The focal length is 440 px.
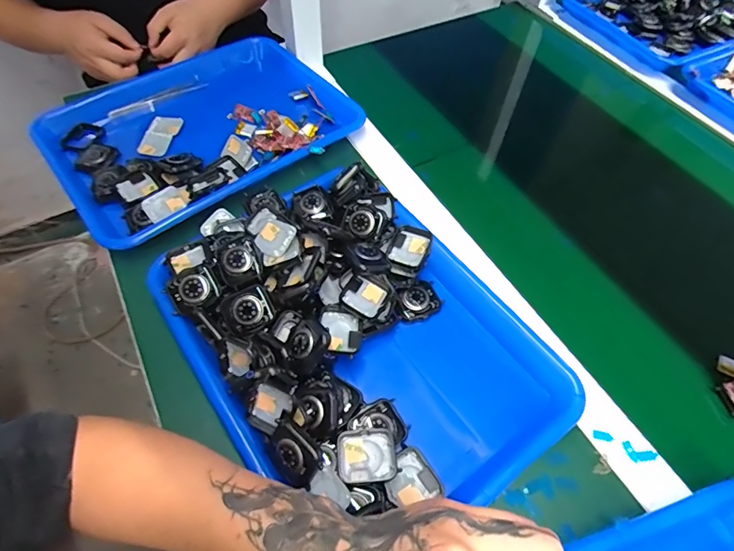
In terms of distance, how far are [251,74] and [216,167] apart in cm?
21.0

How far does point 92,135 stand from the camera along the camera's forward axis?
53.9cm

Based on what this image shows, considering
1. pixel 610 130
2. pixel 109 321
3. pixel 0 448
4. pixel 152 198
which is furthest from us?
pixel 610 130

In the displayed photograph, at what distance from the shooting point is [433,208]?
0.60 m

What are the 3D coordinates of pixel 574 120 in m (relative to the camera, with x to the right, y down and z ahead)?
(0.782, -0.584, 1.686)

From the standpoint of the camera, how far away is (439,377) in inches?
15.58

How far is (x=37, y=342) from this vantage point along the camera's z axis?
115.1 centimetres

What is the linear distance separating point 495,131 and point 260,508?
0.84 meters

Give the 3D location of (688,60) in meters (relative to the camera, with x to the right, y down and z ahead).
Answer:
(0.446, -0.299, 0.624)

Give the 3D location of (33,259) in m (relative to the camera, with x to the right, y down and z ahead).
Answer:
(-0.970, -0.048, 1.272)

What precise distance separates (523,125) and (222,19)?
1.29 m

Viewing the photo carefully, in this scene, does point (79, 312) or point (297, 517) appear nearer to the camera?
point (297, 517)

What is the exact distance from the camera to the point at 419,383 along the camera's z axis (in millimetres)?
393

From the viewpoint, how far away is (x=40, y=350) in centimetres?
113.3

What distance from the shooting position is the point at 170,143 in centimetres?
53.1

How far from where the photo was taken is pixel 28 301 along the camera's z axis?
1.20 m

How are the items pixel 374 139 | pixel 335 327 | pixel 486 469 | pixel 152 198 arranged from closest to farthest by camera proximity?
pixel 486 469 → pixel 335 327 → pixel 152 198 → pixel 374 139

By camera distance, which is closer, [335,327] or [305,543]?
[305,543]

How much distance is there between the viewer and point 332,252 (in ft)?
1.35

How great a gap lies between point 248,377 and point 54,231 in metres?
1.25

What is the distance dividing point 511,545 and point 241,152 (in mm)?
452

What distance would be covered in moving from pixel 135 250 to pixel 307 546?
0.32 m
